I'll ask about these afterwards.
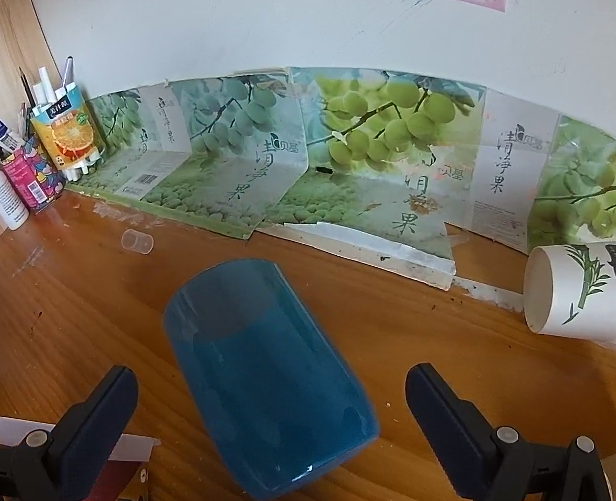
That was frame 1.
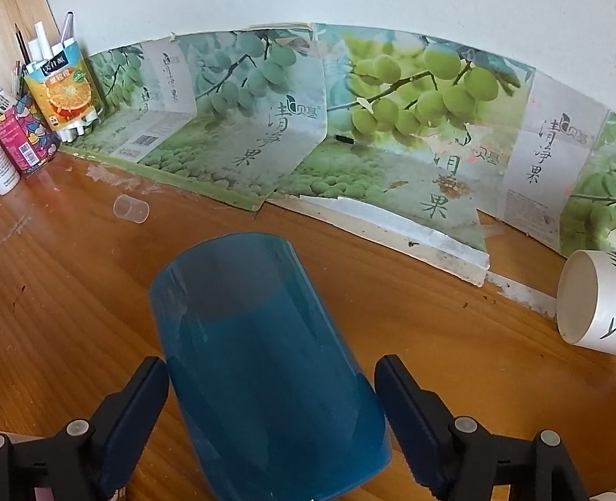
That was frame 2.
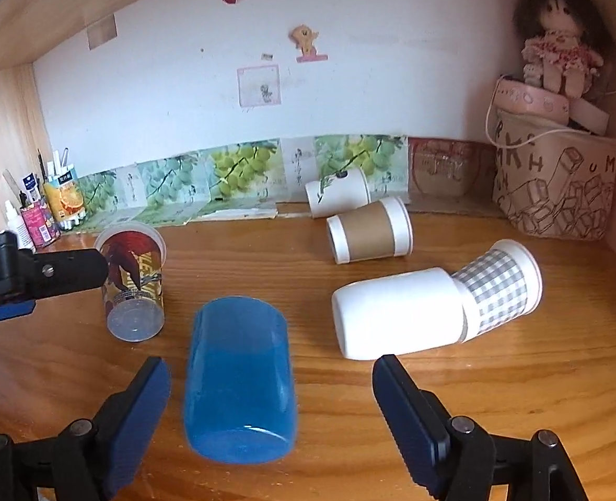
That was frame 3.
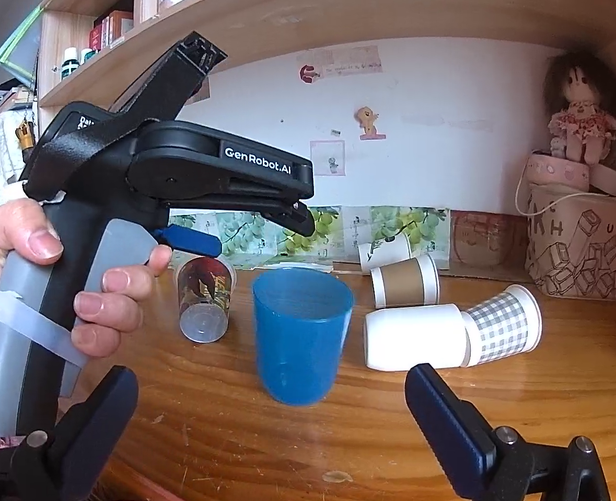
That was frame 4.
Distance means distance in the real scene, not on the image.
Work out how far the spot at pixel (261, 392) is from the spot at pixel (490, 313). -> I get 22.1 cm.
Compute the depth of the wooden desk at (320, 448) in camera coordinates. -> 19.8 cm or so.
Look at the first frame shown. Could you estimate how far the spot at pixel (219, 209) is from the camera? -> That's 27.8 cm.
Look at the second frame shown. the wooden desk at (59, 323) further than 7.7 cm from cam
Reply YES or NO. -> YES
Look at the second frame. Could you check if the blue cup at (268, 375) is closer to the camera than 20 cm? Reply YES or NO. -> YES
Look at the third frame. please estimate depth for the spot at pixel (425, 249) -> Looks like 38.0 cm.
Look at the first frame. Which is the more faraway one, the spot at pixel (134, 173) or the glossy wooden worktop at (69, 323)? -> The spot at pixel (134, 173) lies farther out.
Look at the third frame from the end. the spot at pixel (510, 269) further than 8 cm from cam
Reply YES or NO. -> YES
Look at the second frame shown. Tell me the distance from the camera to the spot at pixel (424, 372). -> It's roughly 14.3 cm from the lens.
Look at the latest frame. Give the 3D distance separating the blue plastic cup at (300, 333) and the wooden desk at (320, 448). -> It comes to 8.7 cm.
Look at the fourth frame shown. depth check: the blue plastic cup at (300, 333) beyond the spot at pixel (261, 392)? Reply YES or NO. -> NO
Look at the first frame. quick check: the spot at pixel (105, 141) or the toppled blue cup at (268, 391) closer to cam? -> The toppled blue cup at (268, 391) is closest.
